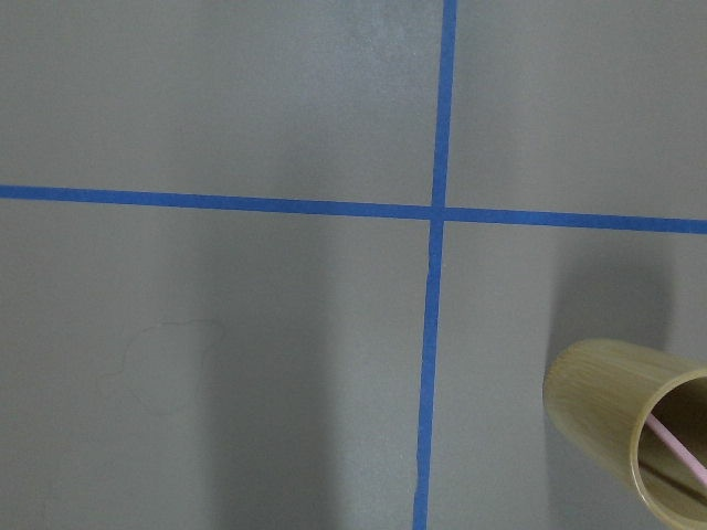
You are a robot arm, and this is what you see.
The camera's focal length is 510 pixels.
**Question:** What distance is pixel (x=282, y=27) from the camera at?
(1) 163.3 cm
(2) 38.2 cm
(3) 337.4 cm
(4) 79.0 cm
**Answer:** (2)

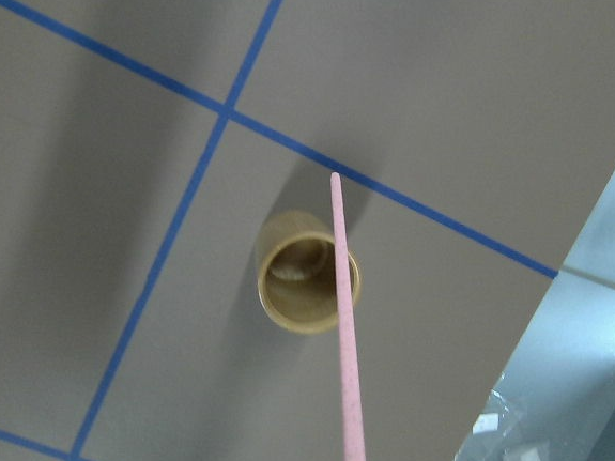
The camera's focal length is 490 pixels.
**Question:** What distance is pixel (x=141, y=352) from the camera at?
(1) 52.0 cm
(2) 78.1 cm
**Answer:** (1)

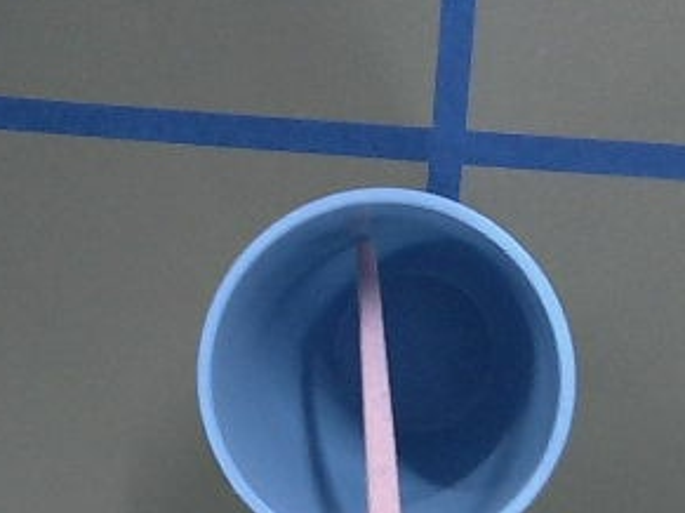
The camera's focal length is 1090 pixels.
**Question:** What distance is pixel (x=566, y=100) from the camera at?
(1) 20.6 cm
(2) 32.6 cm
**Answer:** (2)

